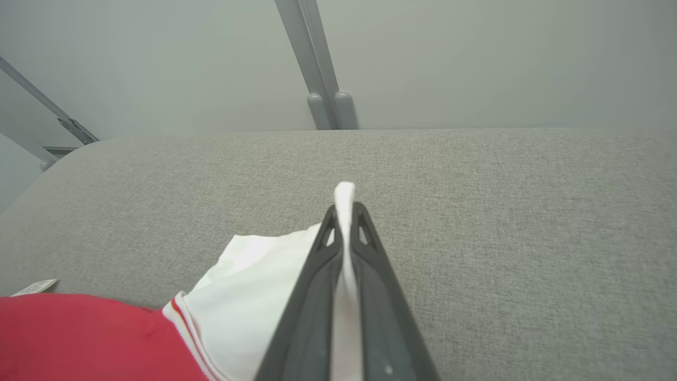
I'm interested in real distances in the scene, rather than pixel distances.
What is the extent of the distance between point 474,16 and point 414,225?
38.9 cm

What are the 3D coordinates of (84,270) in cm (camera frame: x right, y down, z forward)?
(-26.2, 8.2, 26.3)

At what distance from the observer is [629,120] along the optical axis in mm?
461

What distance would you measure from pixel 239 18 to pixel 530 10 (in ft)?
1.628

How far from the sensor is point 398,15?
17.16 inches

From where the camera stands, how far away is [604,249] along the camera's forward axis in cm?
17.2

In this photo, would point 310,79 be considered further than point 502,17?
Yes

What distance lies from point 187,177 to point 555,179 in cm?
37.4

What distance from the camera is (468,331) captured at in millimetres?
160

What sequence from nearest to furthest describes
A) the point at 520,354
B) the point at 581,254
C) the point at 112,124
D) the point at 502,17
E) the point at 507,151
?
the point at 520,354, the point at 581,254, the point at 507,151, the point at 502,17, the point at 112,124

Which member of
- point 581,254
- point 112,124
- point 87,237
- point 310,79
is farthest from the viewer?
point 112,124

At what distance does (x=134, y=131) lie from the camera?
0.919 meters

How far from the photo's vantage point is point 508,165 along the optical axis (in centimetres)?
23.4

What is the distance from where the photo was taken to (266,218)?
24.8 centimetres

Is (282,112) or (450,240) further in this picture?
(282,112)

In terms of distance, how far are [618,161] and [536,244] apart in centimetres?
12.0

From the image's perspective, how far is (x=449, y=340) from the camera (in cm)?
15.9

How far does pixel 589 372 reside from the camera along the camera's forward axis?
13.6 cm

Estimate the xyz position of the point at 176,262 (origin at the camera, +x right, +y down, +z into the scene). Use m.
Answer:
(-0.149, 0.066, 0.240)

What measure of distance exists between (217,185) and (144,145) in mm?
219

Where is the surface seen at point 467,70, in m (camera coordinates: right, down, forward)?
(0.233, -0.217, 0.477)

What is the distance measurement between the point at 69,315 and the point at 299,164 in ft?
0.765
